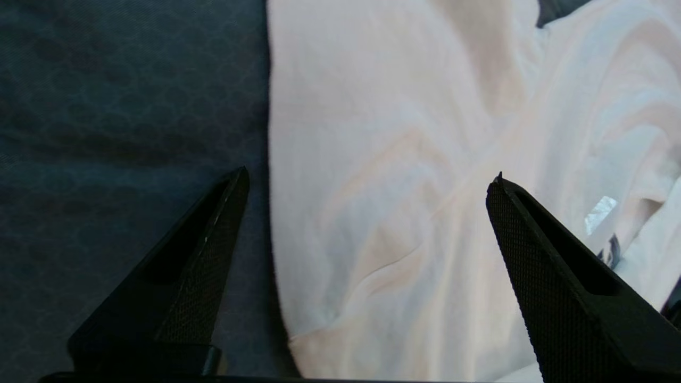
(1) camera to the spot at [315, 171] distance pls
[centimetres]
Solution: That's 13.6 centimetres.
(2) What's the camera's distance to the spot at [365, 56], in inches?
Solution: Roughly 5.8 inches from the viewpoint.
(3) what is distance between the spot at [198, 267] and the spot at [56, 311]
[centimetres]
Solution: Close to 5.4 centimetres.
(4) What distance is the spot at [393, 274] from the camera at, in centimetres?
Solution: Roughly 15.6 centimetres.
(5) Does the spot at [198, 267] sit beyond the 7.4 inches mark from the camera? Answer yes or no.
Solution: no
